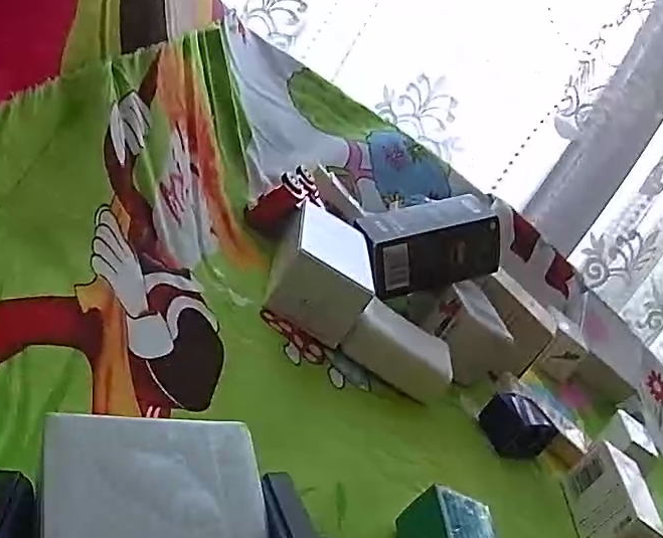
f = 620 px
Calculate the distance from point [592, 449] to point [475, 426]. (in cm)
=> about 8.7 cm
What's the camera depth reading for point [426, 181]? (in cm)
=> about 53.0 cm
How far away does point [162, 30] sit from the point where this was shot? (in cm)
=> about 24.4 cm
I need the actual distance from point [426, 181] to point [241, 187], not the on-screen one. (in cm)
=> about 21.3 cm
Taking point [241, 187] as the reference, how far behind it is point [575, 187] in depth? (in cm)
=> about 28.5 cm
